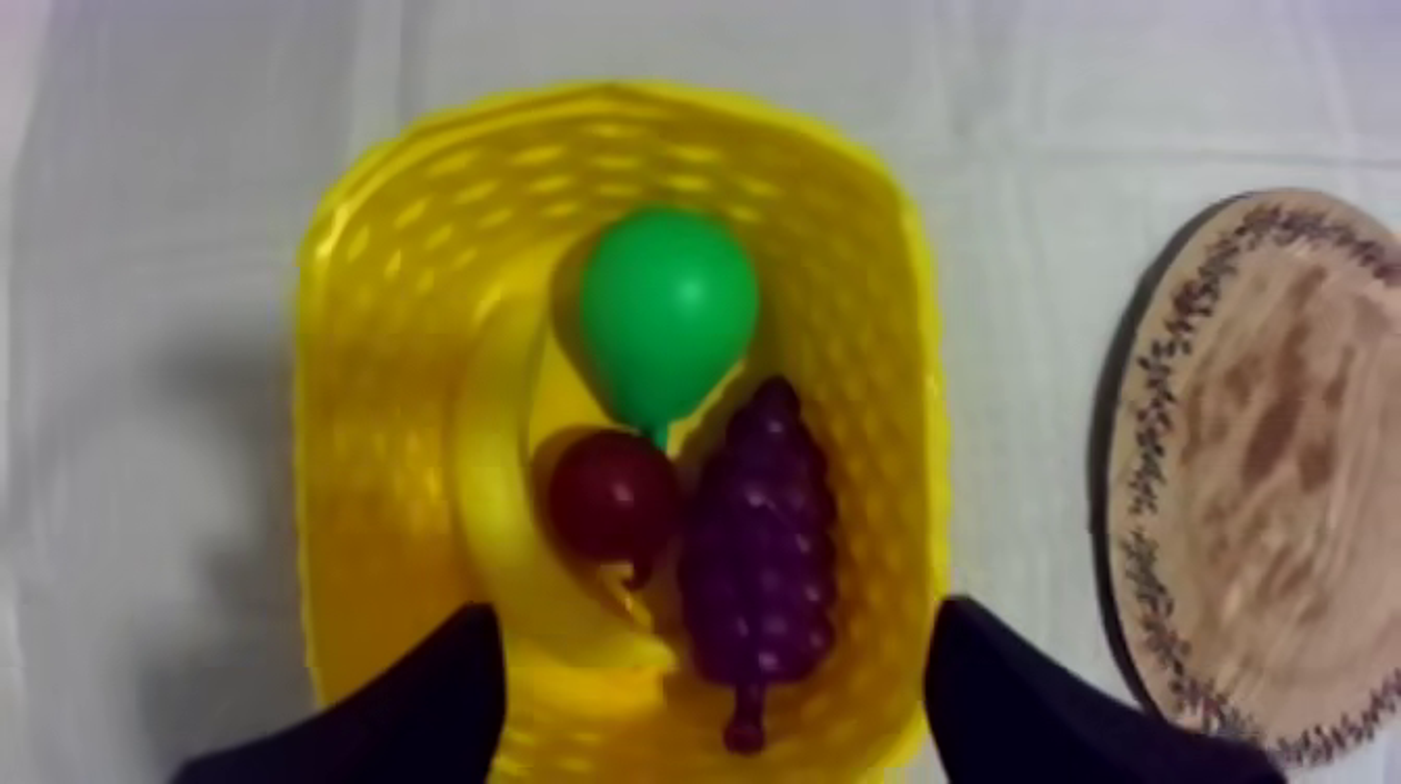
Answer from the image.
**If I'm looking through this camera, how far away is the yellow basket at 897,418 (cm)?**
24

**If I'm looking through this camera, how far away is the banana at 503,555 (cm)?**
30

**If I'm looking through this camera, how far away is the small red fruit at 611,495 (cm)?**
28

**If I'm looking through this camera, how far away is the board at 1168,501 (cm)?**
32

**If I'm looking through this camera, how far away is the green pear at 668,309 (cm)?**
27

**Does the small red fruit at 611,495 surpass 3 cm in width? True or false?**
True.

